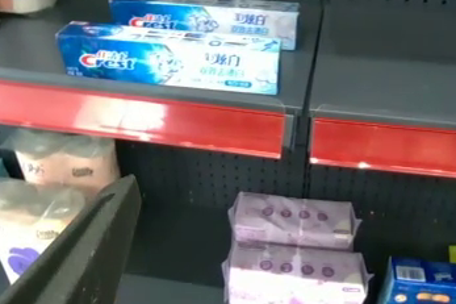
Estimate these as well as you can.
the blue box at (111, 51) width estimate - 47 mm
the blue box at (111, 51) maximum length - 195 mm
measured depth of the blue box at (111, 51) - 377 mm
